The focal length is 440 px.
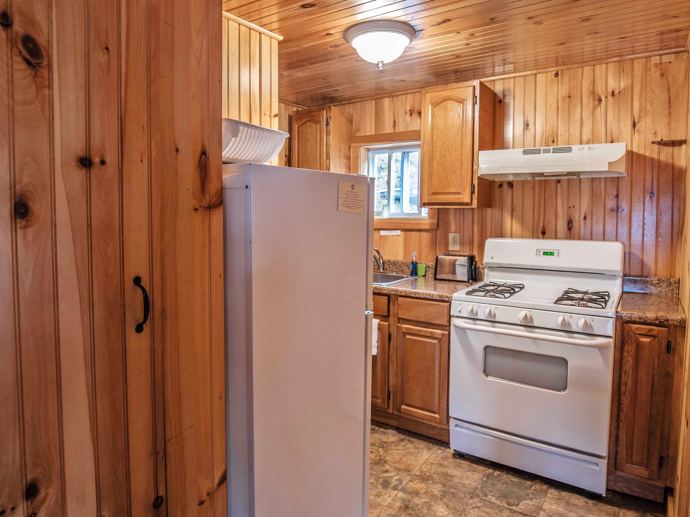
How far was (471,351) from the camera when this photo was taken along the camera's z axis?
2589mm

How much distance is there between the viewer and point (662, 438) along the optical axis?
2.21m

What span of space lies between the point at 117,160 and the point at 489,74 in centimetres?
277

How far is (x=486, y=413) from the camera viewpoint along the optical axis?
257 cm

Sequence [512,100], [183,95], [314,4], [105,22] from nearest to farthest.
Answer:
[105,22], [183,95], [314,4], [512,100]

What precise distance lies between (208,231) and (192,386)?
1.37 feet

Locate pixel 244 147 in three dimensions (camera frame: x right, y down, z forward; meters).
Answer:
(-0.36, -0.40, 1.55)

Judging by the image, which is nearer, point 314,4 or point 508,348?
point 314,4

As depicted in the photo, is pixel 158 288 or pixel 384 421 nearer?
pixel 158 288

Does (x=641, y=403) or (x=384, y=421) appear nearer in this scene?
(x=641, y=403)

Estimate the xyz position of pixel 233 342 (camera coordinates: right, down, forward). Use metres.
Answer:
(-0.36, 0.27, 1.45)

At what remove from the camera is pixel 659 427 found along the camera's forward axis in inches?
87.0

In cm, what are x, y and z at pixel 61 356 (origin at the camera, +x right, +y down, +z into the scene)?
(-54, 19, 85)

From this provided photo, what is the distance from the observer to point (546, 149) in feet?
8.43

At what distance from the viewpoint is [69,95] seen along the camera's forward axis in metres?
0.83

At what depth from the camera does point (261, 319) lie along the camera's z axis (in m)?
1.40

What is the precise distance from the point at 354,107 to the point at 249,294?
2.78 m

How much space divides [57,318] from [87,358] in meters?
0.10

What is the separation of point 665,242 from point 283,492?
8.41 ft

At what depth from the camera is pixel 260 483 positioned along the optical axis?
1440 mm

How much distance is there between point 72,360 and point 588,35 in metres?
2.72

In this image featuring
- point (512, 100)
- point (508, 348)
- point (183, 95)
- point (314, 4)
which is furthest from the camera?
point (512, 100)

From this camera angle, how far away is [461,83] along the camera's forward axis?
9.83ft
